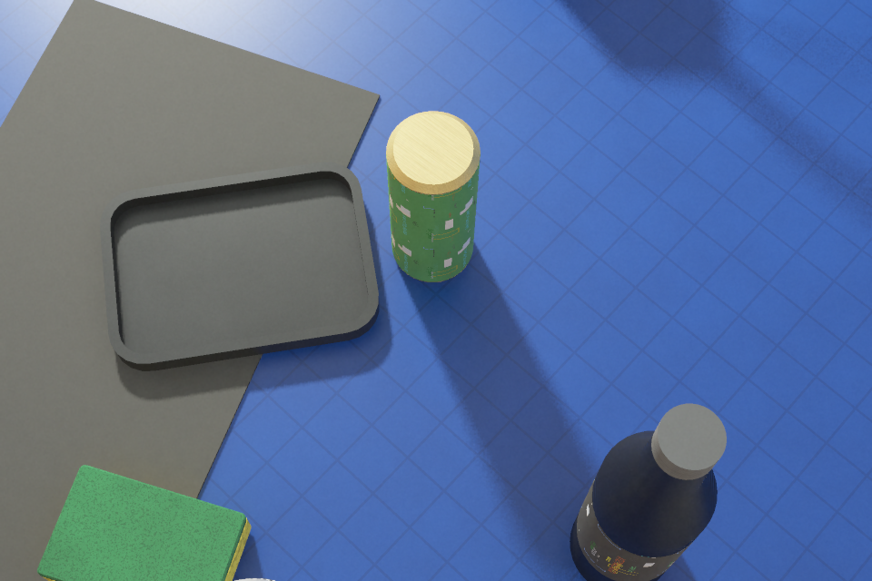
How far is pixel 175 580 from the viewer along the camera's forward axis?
74.2 cm

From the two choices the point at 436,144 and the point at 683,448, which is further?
the point at 436,144

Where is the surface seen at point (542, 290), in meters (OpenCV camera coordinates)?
(0.069, 0.000, 0.844)

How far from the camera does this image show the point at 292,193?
0.863 meters

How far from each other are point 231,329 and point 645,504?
0.317 meters

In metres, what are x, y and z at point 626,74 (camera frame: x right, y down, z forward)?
(0.132, -0.149, 0.906)

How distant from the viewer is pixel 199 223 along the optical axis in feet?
2.804

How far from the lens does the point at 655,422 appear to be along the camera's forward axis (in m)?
0.810

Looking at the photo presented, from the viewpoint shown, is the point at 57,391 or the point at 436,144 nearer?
the point at 436,144

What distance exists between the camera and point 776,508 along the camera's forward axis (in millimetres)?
790

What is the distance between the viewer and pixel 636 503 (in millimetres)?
624

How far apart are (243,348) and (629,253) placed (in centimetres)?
25.6

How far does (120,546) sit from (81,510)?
1.26 inches

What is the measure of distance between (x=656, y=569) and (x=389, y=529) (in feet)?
0.553

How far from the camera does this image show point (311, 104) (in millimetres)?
893

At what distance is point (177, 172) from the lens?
2.861ft

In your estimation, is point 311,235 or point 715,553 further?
point 311,235
